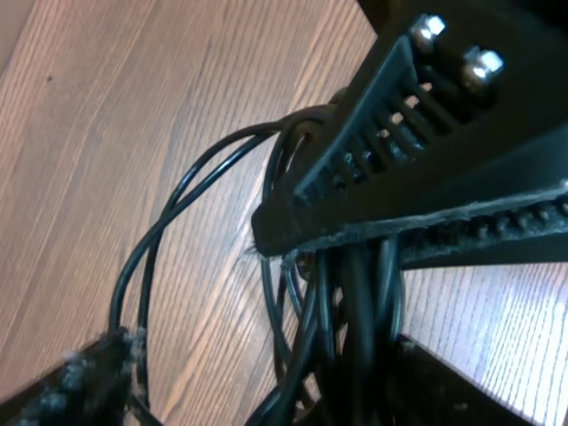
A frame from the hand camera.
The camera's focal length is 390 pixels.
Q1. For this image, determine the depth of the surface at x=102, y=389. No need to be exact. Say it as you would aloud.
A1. Seventy-six millimetres

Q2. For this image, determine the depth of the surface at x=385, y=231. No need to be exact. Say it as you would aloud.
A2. Seventy-nine millimetres

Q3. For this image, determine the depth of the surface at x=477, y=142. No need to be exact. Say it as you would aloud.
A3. Sixty-five millimetres

